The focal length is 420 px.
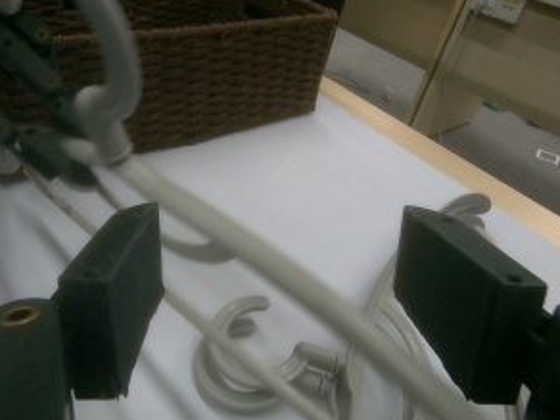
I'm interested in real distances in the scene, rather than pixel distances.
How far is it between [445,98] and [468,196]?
1.697 m

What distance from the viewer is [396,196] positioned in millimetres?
442

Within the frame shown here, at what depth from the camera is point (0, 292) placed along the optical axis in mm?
263

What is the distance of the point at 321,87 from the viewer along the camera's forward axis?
26.07 inches

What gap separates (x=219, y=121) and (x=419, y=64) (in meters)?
1.575

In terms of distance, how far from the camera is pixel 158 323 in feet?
0.896

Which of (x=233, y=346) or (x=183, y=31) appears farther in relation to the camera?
(x=183, y=31)

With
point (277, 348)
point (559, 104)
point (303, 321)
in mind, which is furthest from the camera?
point (559, 104)

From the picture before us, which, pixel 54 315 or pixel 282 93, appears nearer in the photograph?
pixel 54 315

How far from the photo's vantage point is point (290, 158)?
18.00 inches

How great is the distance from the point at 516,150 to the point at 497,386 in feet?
7.696

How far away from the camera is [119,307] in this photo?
2.74 inches

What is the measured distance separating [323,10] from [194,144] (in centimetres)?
21.7

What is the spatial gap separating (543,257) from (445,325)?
0.391 meters

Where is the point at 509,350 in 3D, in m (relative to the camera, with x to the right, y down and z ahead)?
(0.039, 0.024, 0.076)

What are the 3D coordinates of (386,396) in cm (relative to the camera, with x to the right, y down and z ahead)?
(6.6, 11.7, 27.1)

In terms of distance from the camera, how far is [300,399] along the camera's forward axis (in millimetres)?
247

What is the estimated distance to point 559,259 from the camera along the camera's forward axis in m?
0.414

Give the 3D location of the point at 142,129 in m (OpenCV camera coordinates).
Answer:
(-0.133, -0.078, 0.392)

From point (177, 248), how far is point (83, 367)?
253 millimetres

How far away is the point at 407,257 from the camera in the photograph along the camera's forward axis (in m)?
0.099

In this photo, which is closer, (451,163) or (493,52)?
(451,163)

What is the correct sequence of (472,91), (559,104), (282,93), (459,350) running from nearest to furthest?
(459,350) < (282,93) < (559,104) < (472,91)
